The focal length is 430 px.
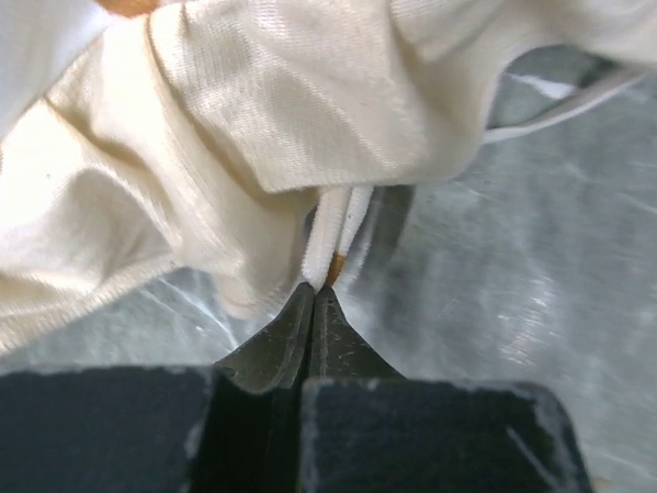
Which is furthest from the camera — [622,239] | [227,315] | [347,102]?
[227,315]

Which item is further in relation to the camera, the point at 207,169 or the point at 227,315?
the point at 227,315

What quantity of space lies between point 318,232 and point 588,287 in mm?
120

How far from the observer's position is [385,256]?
197 mm

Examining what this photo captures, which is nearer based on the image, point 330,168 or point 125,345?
point 330,168

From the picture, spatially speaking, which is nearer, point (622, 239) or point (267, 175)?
point (267, 175)

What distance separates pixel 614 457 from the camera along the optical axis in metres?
0.175

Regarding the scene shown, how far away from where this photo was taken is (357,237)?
20.0 centimetres

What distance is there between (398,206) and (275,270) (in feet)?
0.241

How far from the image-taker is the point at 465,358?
0.190 m

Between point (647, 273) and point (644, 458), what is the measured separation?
7.6 cm

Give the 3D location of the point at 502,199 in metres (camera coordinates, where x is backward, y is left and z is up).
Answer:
(-0.183, -0.075, 0.020)

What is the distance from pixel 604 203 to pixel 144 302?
0.226 meters

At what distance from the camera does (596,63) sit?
0.171 metres

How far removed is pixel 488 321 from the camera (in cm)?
18.7

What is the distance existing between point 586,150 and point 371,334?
4.76 inches

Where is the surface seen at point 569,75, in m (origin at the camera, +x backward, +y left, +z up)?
(-0.174, -0.100, 0.071)

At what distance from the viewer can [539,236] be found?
18.0 centimetres

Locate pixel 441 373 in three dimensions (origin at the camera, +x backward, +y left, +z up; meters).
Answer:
(-0.193, -0.051, -0.057)

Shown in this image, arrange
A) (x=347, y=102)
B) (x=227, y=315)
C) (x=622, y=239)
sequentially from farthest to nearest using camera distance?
1. (x=227, y=315)
2. (x=622, y=239)
3. (x=347, y=102)

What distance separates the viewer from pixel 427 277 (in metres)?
0.193

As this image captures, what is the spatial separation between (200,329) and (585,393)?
0.182 metres

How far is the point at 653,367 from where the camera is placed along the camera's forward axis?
0.559 feet
